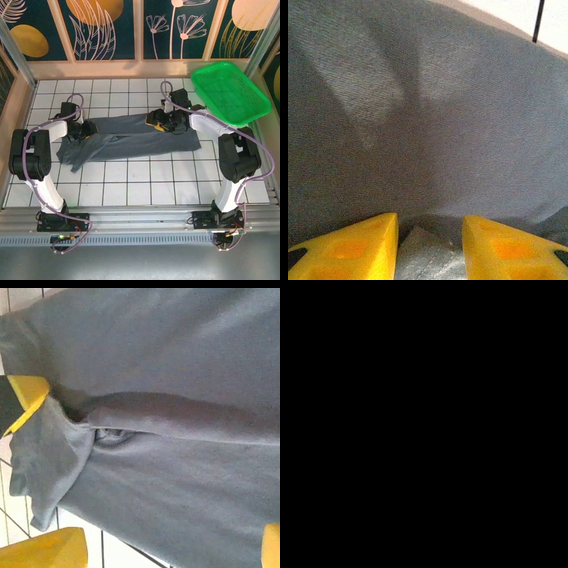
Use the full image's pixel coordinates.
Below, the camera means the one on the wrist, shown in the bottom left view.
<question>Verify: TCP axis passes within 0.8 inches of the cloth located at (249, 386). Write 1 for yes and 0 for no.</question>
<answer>0</answer>
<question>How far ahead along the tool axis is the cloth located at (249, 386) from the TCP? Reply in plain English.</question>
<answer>Only counting the approach direction, the cloth located at (249, 386) is forward of the fingertip plane by 4.3 inches.</answer>
